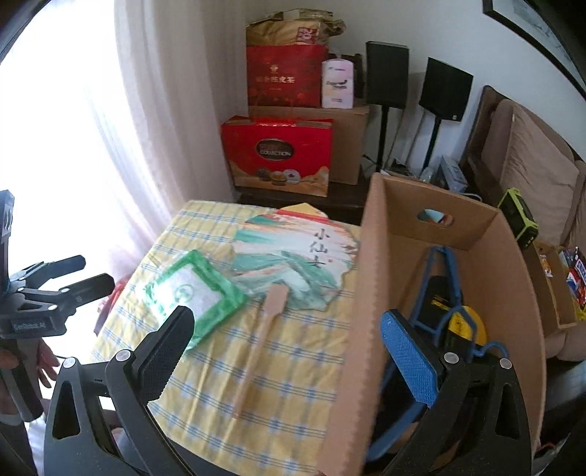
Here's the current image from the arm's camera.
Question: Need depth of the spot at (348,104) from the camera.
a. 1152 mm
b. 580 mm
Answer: b.

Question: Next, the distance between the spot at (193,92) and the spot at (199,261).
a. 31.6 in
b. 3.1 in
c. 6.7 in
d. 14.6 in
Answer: d.

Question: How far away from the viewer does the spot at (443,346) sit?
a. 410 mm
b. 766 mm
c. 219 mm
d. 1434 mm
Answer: c.

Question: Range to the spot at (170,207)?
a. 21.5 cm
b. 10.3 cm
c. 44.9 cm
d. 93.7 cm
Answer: c.

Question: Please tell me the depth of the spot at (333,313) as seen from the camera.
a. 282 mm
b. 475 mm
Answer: a.

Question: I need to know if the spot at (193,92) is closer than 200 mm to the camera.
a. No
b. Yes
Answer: a.

